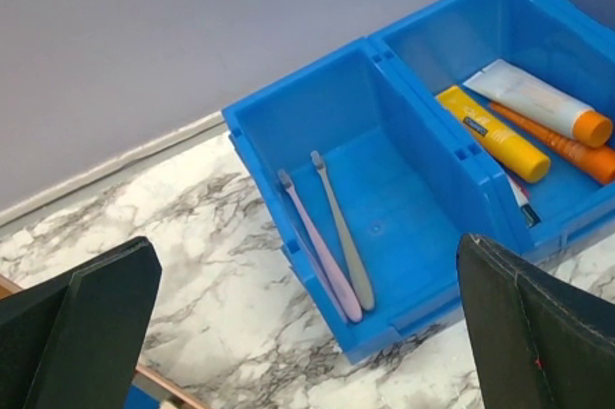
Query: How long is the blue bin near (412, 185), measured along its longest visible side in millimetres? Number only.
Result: 248
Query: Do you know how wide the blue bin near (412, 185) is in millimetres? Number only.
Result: 156
